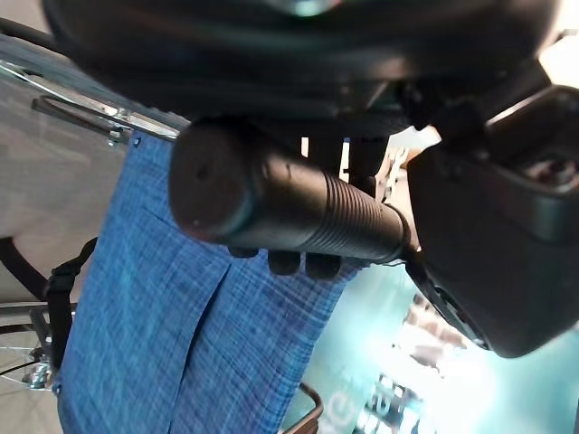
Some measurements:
Q: The surface at [504, 112] is how far from the camera, in cm? Number only.
A: 5.2
Q: Find the real distance, not the image one, between the surface at [388, 113] and the surface at [442, 311]. Report lengths in cm. Number only.
A: 6.8
Q: If you stretched a string from the surface at [325, 166] straight to the surface at [466, 81], how long would it be, in cm? Number only.
A: 7.7
Q: Guess how far the surface at [318, 202] is from the lens. Report lengths in cm. Number only.
A: 7.4
Q: am i right that the surface at [442, 311] is further from camera than the surface at [325, 166]
Yes or no?
A: No
Q: How far into the scene is the surface at [466, 81], counting from the camera, in cm? Number only.
A: 5.1
Q: How far are the surface at [318, 202] and the surface at [504, 112] from each other, in cm? Number only.
A: 4.3
